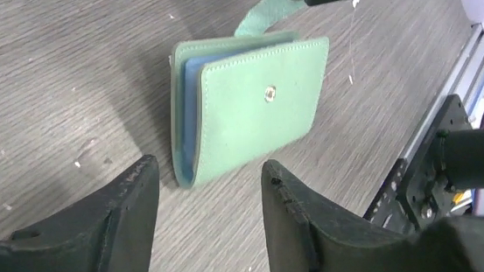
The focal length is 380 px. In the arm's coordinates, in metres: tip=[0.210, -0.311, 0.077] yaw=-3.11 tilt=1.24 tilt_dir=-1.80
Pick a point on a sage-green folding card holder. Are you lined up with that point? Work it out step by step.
Sage-green folding card holder: at (247, 77)
Where the gripper would land if lowered vertically: (137, 181)
Offset right in the image ≈ 0.034 m
Offset up in the image ≈ 0.050 m
Image right, in the arm's axes = (cos(yaw), sin(yaw)) = (cos(-3.11), sin(-3.11)) = (-1.000, -0.032)
Image up, in the arm's axes = (-sin(yaw), cos(yaw)) = (0.032, -1.000)
Move = offset right × image right + offset up × image up = 0.034 × (-1.000, -0.032) + 0.050 × (0.032, -1.000) = (-0.032, -0.051) m
Target = tip + move = (0.210, -0.311) + (-0.032, -0.051) = (0.178, -0.362) m
Distance to move = √((-0.032)² + (-0.051)²) = 0.060 m
Lined up (within 0.02 m)? 0.060 ≥ 0.02, so no
